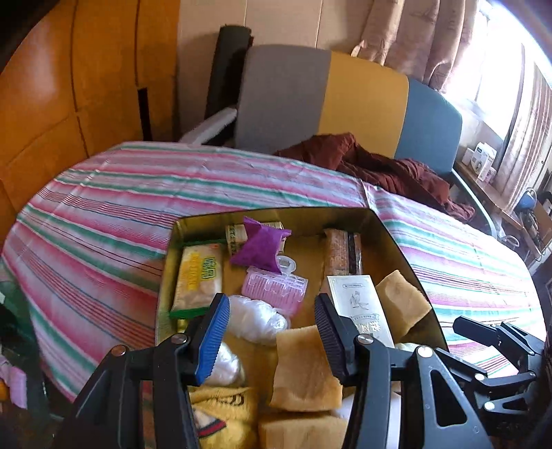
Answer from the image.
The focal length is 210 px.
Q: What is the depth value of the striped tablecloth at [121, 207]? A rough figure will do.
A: 322 mm.
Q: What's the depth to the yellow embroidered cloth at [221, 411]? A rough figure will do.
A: 118 mm.
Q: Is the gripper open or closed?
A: Open
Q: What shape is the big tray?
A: Rectangular with rounded corners
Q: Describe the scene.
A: A deep olive-brown tray full of small items, including tan blocks, packets and crumpled white plastic, sits on a striped cloth. Black gripper fingers reach in from the bottom of the view. Behind it are a dark red cloth, a grey, yellow and blue padded panel, wooden panelling and a bright window with curtains.
